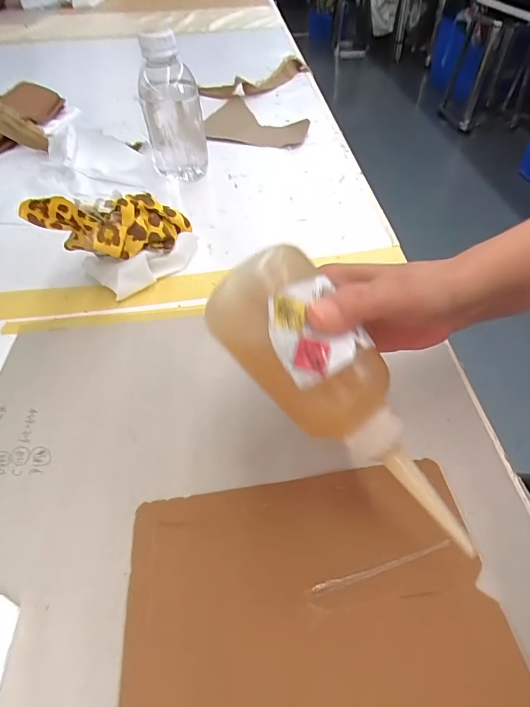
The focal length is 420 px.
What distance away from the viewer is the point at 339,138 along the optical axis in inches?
25.26

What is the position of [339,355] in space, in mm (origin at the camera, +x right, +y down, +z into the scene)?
(35, 1, 199)

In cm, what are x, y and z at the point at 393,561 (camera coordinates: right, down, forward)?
(7.1, 11.5, 23.4)

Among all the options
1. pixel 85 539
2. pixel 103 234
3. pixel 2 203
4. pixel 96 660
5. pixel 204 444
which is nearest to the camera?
pixel 96 660

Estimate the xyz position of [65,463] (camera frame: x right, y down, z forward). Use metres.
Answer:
(-0.136, 0.075, 0.290)

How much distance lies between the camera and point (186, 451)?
0.29 metres

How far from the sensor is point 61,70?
3.885 feet

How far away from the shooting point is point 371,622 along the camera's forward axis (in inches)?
8.57

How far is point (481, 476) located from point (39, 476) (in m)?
0.29

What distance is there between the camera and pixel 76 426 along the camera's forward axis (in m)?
0.31

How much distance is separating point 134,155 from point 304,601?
0.57 m

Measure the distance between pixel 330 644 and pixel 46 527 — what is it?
0.586 feet

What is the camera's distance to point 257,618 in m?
0.22

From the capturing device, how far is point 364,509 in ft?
0.83

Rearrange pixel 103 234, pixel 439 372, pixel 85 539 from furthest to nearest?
pixel 103 234 > pixel 439 372 > pixel 85 539

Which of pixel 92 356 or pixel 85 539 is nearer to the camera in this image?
pixel 85 539

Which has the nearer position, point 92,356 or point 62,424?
point 62,424

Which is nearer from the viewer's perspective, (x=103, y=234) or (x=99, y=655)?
(x=99, y=655)

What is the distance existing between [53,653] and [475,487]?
0.25 metres

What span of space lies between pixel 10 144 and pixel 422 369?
2.277 feet

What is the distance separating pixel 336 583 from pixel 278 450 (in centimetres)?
8.6

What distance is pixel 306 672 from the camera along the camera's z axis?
0.21m

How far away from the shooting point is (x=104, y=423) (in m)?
0.31
